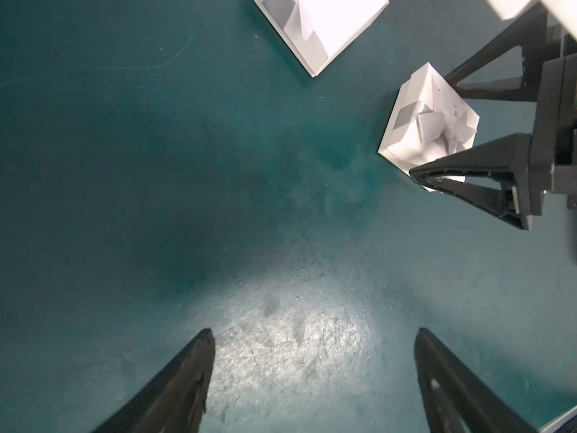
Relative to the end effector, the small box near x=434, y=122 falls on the right.
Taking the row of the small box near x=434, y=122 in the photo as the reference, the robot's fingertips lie below it.
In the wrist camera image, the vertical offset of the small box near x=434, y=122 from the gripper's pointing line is 5.9 cm up.
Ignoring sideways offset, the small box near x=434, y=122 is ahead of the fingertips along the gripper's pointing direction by 13.7 cm.
